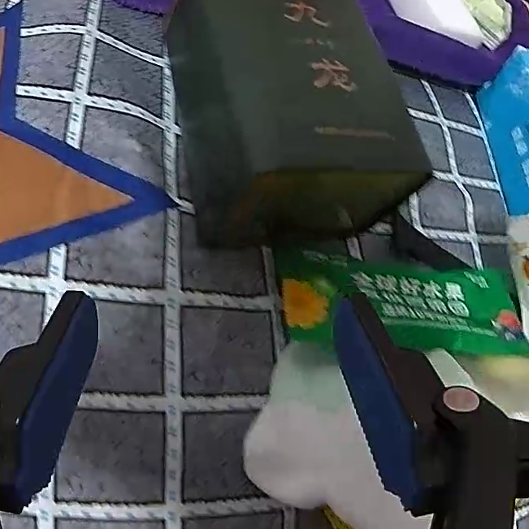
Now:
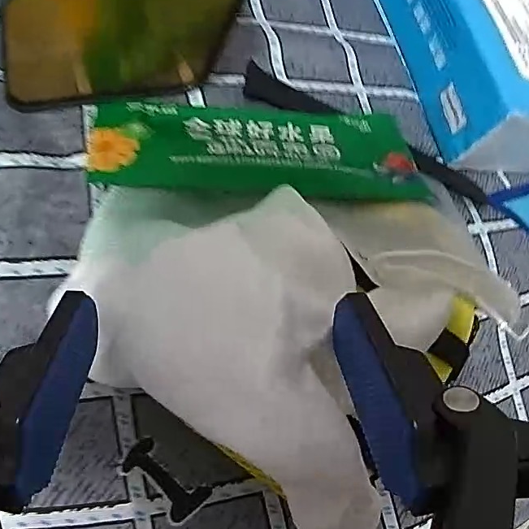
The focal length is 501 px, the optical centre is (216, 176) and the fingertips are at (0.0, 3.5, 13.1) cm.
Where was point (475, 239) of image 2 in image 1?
out of view
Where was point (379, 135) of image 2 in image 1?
[494, 291]
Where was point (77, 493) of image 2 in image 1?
out of view
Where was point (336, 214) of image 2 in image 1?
[470, 370]
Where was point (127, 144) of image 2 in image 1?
[319, 301]
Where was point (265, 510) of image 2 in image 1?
out of view
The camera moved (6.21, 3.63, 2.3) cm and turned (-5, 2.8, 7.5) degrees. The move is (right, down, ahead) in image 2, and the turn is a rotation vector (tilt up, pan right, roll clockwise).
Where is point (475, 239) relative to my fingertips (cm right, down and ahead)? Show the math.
Match in image 1: out of view, so can't triangulate
Depth ≈ 21.1 cm
Right of the camera ≈ 12.2 cm
Down from the camera ≈ 3.0 cm
Offset = (right, down, depth) - fingertips = (12.2, 3.0, 21.1) - (0.0, 3.5, 13.1) = (12.2, -0.5, 8.0) cm
Is that point where the fingertips would close? no
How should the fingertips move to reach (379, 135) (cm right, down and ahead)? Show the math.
Match in image 1: (494, 291)
Lens distortion: too large to triangulate
Depth ≈ 19.6 cm
Right of the camera ≈ 6.7 cm
Down from the camera ≈ -1.7 cm
Offset = (right, down, depth) - fingertips = (6.7, -1.7, 19.6) - (0.0, 3.5, 13.1) = (6.7, -5.2, 6.5) cm
Is that point where the fingertips would close? no
